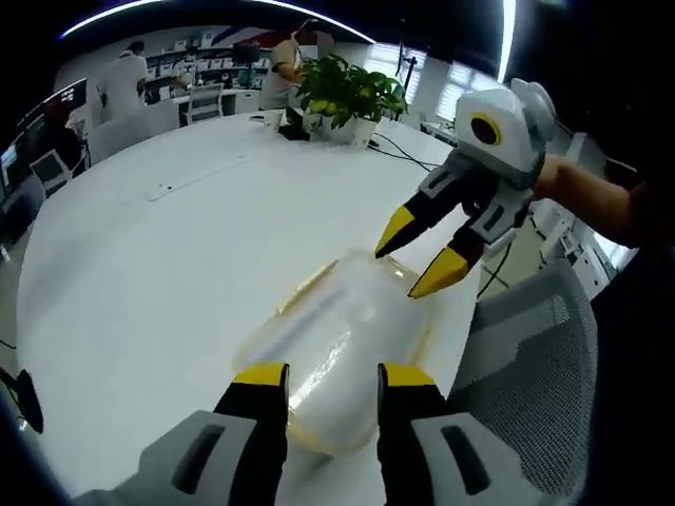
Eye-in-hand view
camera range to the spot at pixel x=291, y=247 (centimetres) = 30.6
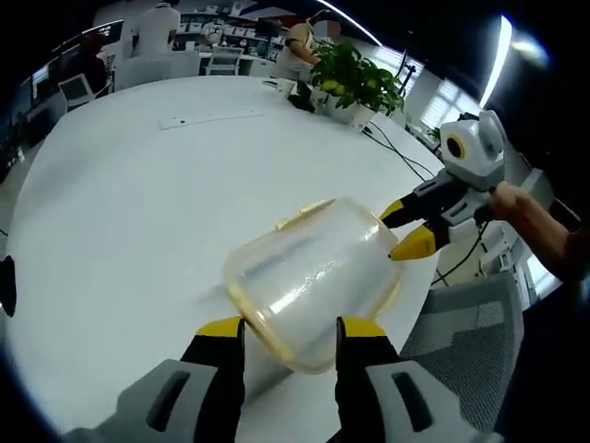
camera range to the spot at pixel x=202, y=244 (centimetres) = 20.2
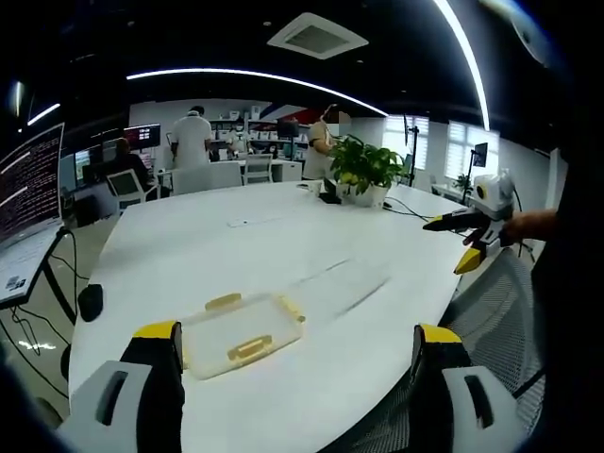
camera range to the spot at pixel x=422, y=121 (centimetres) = 415.6
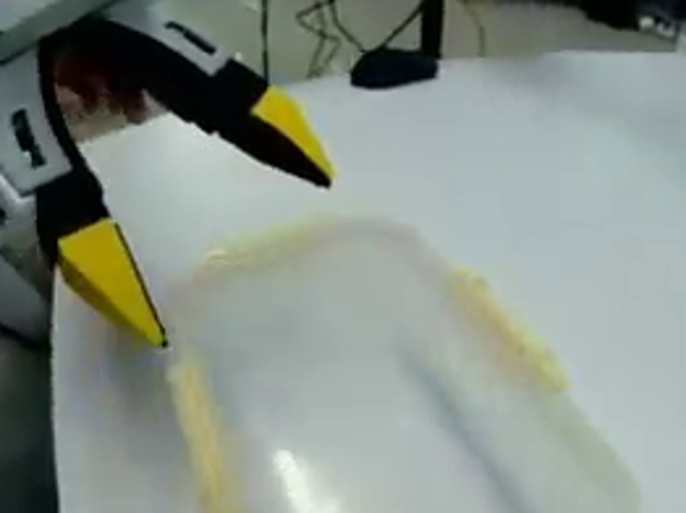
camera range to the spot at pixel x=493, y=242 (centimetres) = 33.8
